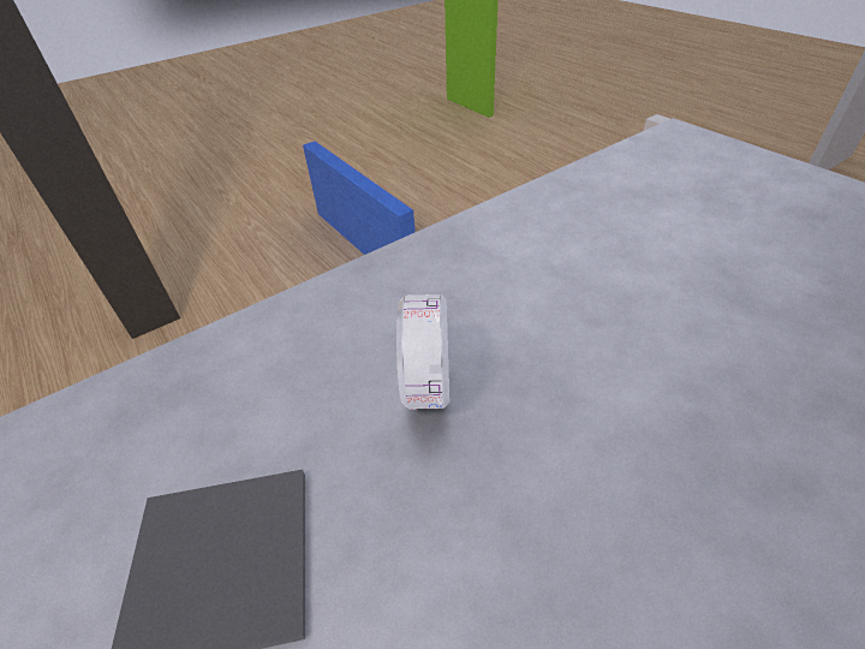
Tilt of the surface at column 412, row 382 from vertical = 16°
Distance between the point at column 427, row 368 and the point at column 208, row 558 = 17.9 centimetres
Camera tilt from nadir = 46°
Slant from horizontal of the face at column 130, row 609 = 0°
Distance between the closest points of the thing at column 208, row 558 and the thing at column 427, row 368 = 8.3 centimetres
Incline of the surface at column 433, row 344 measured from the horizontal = 37°
